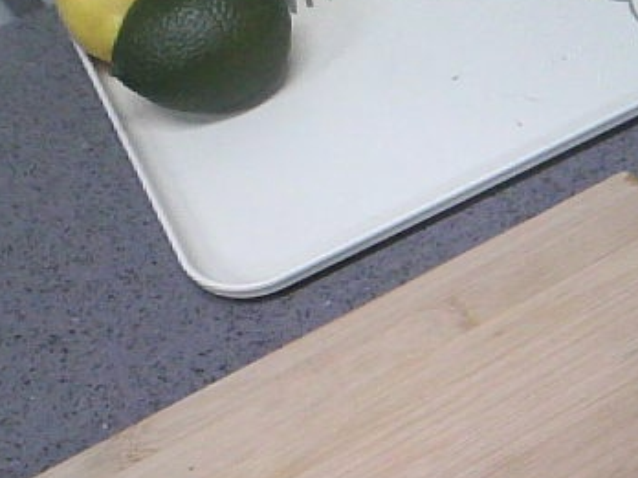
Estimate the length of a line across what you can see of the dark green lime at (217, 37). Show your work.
Physical size ~ 7.6 cm
Edge pixels: (122, 29), (288, 44)
Size in the image = sqrt((288 - 122)**2 + (44 - 29)**2) = 167 px
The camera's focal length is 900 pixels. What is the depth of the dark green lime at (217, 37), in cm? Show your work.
Distance from the camera = focal length * physical size / size in the image = 900 * 7.6 / 167 = 41.0 cm
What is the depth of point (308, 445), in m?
0.326
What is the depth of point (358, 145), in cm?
43.3
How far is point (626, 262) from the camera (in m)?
0.356
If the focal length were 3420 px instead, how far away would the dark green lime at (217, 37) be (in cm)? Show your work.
Distance from the camera = focal length * physical size / size in the image = 3420 * 7.6 / 167 = 155.6 cm
